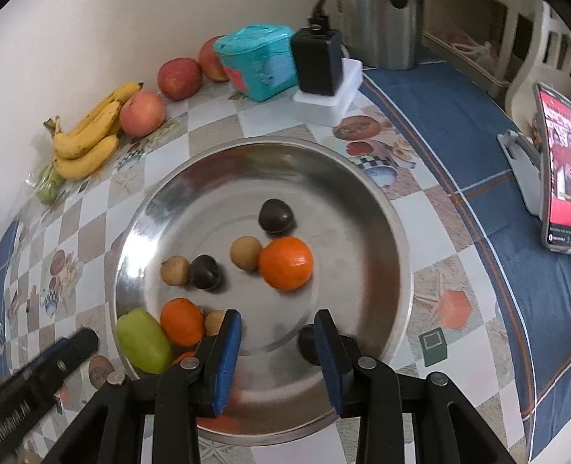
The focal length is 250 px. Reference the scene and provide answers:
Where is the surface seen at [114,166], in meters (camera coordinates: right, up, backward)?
(-0.251, 0.104, -0.294)

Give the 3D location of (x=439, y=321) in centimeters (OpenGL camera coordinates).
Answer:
(11.2, -6.1, -14.4)

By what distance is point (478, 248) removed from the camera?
0.521ft

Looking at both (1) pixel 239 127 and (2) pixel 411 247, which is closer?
(2) pixel 411 247

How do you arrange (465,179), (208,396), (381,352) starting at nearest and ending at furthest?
(208,396), (381,352), (465,179)

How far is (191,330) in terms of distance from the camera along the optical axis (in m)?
0.151

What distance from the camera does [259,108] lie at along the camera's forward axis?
0.274 meters

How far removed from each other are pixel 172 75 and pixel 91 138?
15.8 centimetres

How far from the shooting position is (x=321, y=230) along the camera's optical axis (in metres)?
0.190

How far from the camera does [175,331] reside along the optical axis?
0.490 feet

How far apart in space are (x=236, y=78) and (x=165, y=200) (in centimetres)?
17.7

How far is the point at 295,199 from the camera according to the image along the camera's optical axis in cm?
20.3

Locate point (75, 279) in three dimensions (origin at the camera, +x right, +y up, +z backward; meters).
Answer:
(-0.272, -0.054, -0.229)

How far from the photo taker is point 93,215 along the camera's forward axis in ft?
0.857

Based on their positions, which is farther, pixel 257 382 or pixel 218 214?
pixel 218 214

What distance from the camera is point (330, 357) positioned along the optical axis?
80mm

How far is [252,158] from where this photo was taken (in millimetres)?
209

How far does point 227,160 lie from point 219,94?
174mm

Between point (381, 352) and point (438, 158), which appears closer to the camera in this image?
point (381, 352)

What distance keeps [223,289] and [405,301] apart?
5.22 inches

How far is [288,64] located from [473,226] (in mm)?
264

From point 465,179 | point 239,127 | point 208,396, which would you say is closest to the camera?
point 208,396

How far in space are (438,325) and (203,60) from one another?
42.5 centimetres
